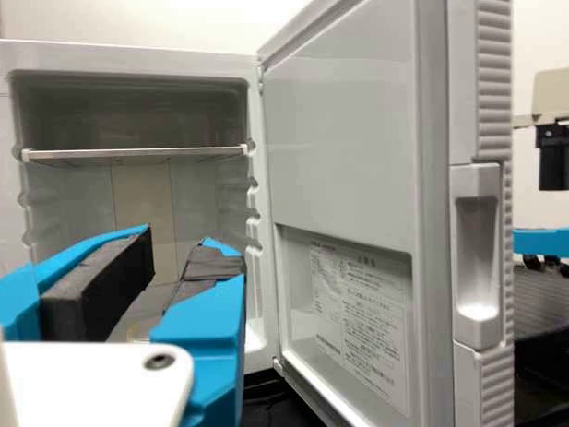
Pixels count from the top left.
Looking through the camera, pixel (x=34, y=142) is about 442 millimetres away.
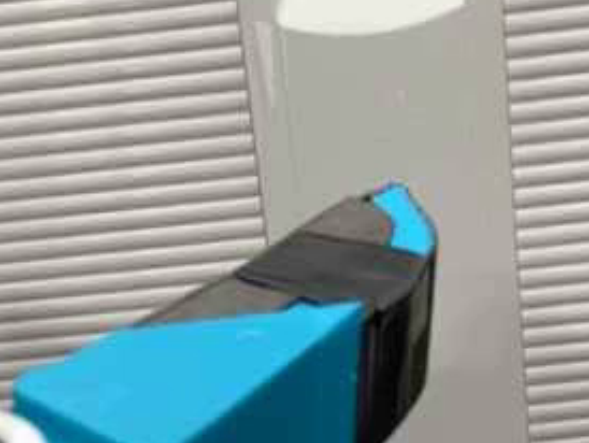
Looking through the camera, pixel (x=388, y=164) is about 326 millimetres away.
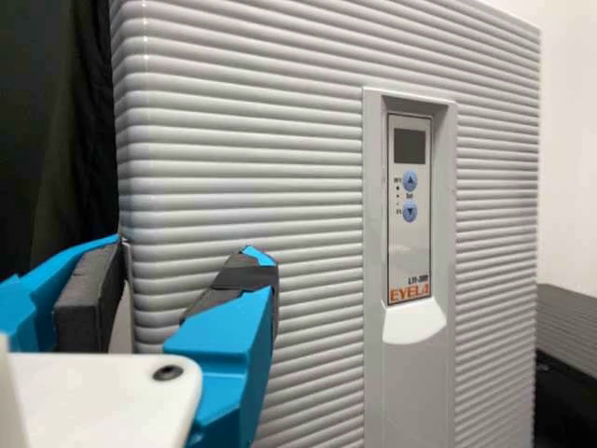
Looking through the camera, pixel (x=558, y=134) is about 547 millimetres away.
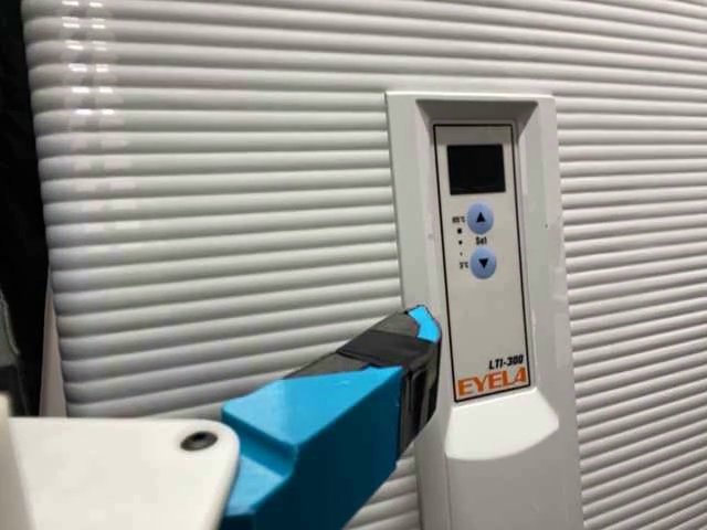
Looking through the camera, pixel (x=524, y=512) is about 226 millimetres away.
